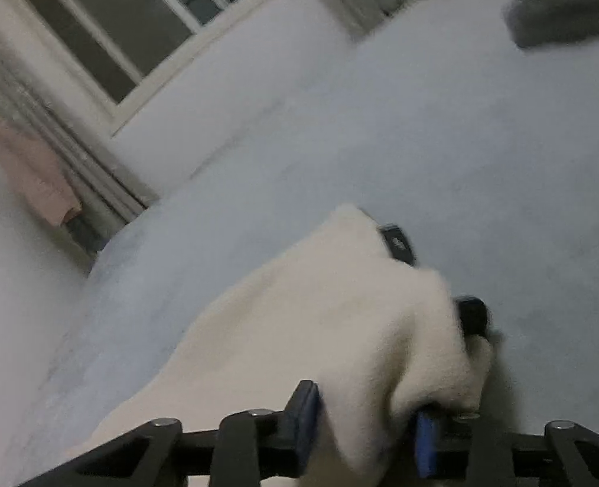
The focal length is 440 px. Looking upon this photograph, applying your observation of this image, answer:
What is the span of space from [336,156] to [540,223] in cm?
32.3

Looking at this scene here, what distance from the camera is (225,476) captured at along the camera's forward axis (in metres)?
0.07

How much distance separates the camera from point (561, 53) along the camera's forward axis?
32.8 cm

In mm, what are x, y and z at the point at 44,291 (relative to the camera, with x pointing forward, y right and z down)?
(2000, -1332, 208)

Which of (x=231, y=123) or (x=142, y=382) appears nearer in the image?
(x=142, y=382)

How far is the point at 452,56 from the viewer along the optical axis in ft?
1.72

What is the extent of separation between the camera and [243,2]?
2.23 meters

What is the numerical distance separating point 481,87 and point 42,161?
2293 mm

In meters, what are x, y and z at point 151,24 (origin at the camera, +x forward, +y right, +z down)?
(2.297, -0.912, -1.311)

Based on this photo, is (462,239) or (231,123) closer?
(462,239)

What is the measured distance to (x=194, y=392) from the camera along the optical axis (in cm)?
24.0

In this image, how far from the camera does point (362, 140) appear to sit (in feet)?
1.55

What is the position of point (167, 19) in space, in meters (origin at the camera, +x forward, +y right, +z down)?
(2.303, -0.816, -1.334)

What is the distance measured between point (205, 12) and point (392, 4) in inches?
42.33

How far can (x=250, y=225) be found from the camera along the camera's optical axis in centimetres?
51.5

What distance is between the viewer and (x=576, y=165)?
20.4 centimetres

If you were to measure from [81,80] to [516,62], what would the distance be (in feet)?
8.39

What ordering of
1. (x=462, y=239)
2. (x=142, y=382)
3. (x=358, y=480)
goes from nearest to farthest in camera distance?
1. (x=358, y=480)
2. (x=462, y=239)
3. (x=142, y=382)

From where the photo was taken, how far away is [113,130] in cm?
235.2

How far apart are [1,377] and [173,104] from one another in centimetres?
165.1

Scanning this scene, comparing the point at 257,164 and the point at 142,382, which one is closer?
the point at 142,382

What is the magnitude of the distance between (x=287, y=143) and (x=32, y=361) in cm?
160.5

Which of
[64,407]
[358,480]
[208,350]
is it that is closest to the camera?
[358,480]
